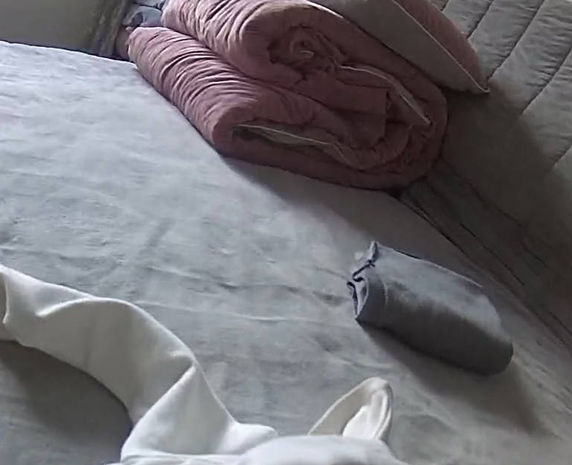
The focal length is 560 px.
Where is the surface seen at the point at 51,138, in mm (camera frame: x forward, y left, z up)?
(716, 312, 141)

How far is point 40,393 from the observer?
12.09 inches

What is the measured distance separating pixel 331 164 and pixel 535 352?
51.3cm

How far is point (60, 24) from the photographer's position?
2.19 meters

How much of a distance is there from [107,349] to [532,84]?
3.533ft

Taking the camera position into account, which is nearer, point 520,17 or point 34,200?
point 34,200

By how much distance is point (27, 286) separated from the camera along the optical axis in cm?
34.3

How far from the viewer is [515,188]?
1.03 m

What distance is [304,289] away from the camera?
596mm

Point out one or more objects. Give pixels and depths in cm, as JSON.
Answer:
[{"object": "wrinkled grey sheet", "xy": [42, 174], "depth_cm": 59.7}]

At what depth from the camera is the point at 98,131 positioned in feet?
2.72

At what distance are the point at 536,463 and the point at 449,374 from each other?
0.455 ft

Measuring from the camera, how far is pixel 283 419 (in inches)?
15.55

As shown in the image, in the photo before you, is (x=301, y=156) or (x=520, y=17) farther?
(x=520, y=17)

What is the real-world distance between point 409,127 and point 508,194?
24.4 cm

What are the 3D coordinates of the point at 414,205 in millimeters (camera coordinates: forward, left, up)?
(1164, -271, 65)

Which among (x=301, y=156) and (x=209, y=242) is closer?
(x=209, y=242)

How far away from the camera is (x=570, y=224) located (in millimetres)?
921
